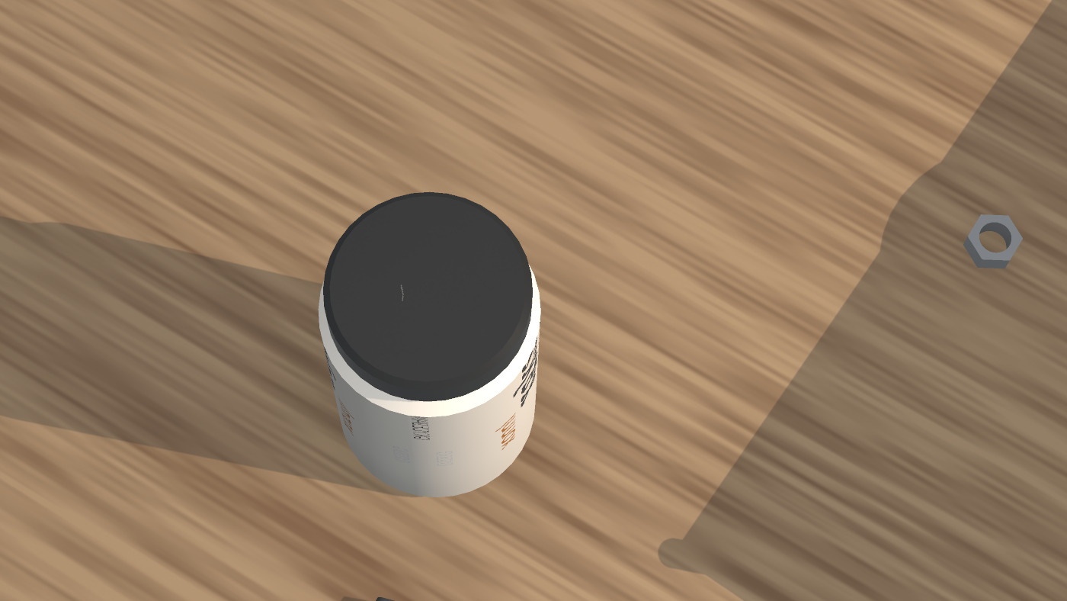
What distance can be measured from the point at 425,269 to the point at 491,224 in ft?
0.075

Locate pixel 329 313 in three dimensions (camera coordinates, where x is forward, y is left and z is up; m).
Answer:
(0.666, 0.057, -0.004)

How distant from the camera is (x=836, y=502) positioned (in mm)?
774

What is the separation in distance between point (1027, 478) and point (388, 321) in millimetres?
237

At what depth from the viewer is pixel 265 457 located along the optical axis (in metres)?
0.776

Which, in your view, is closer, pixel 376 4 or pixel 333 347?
pixel 333 347

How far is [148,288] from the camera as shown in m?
0.793

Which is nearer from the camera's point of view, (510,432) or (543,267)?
(510,432)

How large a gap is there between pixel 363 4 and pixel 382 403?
201 millimetres

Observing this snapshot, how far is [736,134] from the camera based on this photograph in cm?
81.4

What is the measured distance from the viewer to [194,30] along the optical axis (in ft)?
2.702

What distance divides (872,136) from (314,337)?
0.202 metres

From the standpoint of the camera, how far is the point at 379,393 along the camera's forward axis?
0.676 m

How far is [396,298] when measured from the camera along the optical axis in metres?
0.666

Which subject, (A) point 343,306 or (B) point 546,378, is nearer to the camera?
(A) point 343,306

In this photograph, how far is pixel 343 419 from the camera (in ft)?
2.437

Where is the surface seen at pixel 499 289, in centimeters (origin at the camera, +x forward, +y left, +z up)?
(66.8, 1.0, 0.3)
